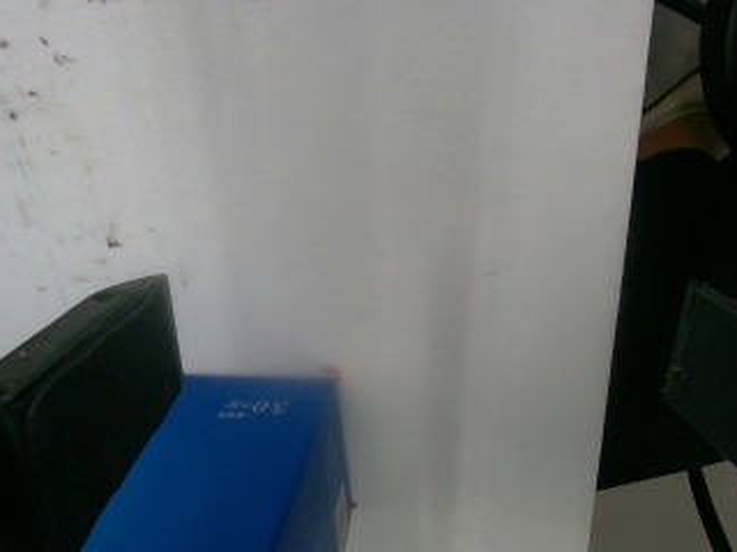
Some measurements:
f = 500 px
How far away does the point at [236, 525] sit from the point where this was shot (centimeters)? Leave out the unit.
18.9
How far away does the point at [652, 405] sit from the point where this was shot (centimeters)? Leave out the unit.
33.6
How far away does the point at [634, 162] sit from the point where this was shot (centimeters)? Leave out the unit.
21.4
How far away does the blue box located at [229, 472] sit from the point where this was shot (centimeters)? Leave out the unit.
21.4
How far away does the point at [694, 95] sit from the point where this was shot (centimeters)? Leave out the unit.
56.8
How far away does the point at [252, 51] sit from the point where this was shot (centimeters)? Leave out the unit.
21.8
